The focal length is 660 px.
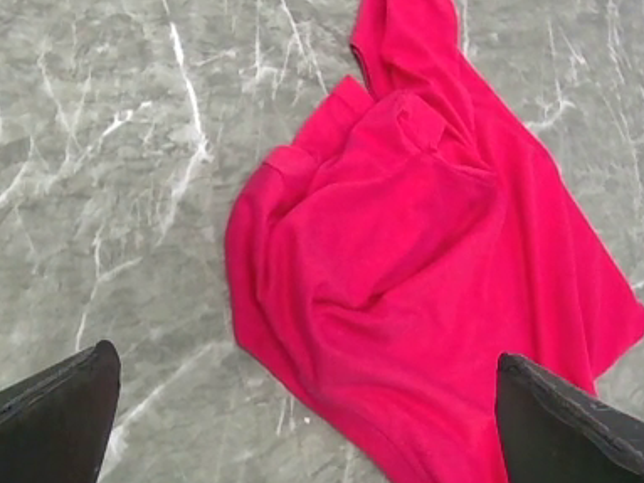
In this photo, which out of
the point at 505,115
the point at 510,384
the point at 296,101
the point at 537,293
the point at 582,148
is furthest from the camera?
the point at 582,148

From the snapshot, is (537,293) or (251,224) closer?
(251,224)

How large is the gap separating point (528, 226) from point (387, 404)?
0.717 feet

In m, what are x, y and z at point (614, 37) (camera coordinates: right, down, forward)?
(0.321, -0.223, 0.730)

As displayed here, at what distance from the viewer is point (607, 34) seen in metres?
0.726

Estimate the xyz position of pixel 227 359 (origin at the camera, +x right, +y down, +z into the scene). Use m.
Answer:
(-0.059, 0.074, 0.407)

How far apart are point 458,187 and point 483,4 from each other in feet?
0.764

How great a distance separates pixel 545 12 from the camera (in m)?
0.680

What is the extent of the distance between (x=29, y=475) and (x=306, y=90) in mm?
426

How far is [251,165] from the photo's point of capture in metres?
0.459

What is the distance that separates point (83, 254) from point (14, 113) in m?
0.093

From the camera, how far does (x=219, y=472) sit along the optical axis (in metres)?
0.382

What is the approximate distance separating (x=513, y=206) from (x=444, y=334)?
14.1 centimetres

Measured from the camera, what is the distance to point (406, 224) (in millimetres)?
470

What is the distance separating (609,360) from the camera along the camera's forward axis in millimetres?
557

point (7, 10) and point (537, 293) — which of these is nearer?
point (7, 10)

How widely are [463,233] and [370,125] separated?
10.9cm

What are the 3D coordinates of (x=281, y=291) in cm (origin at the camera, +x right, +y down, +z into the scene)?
(-2.5, 3.1, 40.3)

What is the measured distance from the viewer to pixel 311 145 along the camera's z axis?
479 mm

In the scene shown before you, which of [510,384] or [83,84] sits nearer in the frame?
[510,384]

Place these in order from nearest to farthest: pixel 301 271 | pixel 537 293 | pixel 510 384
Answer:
1. pixel 510 384
2. pixel 301 271
3. pixel 537 293

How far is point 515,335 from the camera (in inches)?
20.28

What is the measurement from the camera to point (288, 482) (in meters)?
0.401
